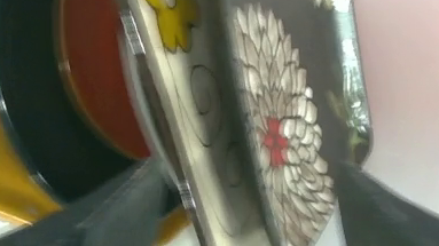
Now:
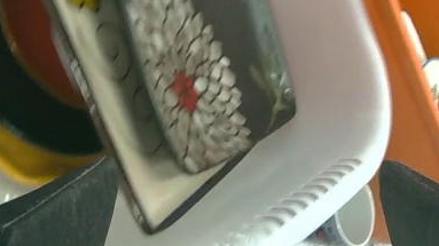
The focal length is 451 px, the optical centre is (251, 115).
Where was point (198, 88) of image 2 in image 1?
[287, 135]
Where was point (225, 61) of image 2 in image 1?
[308, 92]
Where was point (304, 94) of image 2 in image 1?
[383, 126]
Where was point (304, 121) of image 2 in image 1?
[380, 160]
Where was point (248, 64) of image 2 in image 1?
[327, 91]
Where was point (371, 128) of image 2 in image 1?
out of view
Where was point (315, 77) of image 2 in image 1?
[403, 110]
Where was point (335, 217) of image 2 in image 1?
out of view
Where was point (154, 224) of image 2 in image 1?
out of view
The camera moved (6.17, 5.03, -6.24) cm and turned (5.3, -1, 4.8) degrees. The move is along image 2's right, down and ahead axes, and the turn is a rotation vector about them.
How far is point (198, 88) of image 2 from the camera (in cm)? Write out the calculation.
Same point in image 1: (287, 135)
Lens distortion: small
Without the rotation = (287, 135) rotated by (-5.3, 1, -4.8) degrees = (299, 174)
Parallax in x = 299 - 198 = 101 px
Pixels from centre = 299 - 251 = 48 px
Depth = (focal length * move right - pixels from centre * move ahead) / parallax = (451 * 6.17 - 48 * (-6.24)) / 101 = (2782.67 - (-299.52)) / 101 = 3082.19 / 101 = 30.5 cm
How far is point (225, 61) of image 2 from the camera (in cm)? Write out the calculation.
Same point in image 1: (308, 92)
Lens distortion: small
Without the rotation = (308, 92) rotated by (-5.3, 1, -4.8) degrees = (316, 129)
Parallax in x = 316 - 225 = 91 px
Pixels from centre = 316 - 251 = 65 px
Depth = (focal length * move right - pixels from centre * move ahead) / parallax = (451 * 6.17 - 65 * (-6.24)) / 91 = (2782.67 - (-405.6)) / 91 = 3188.27 / 91 = 35.0 cm
